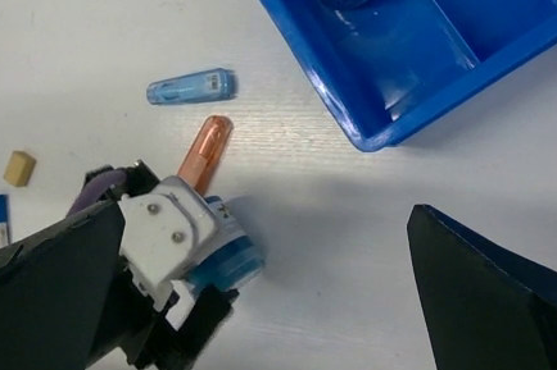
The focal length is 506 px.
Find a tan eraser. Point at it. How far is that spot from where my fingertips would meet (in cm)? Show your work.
Where the fingertips would meet: at (261, 214), depth ≈ 14.9 cm
Tan eraser: at (19, 167), depth ≈ 52.2 cm
Ahead = object depth - fingertip depth = 52.2 - 14.9 = 37.3 cm
Right of the fingertips ≈ -26.9 cm
Down from the fingertips ≈ 0.0 cm
Straight-line distance = sqrt(ahead^2 + right^2 + down^2) = sqrt(37.3^2 + (-26.9)^2 + 0.0^2) = 46.0 cm
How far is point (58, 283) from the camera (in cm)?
11.0
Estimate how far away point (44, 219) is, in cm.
52.0
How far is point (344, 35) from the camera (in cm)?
40.3
